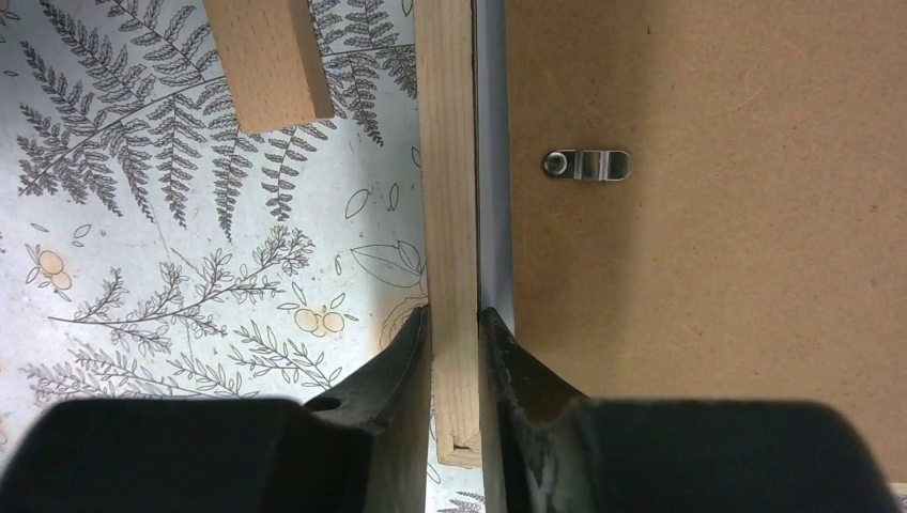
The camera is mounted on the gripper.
For the fingertips to be even with the small metal clip, the arm must advance 1.7 cm.
The brown board located at (709, 273) lies roughly 7.5 cm from the fingertips.
With respect to the fingers, the small metal clip is located on the right.
The fingertips would draw level with the wooden block located at (262, 29) after a forward move of 5.1 cm.
To grasp the wooden block located at (262, 29), the jaws have to slide left.
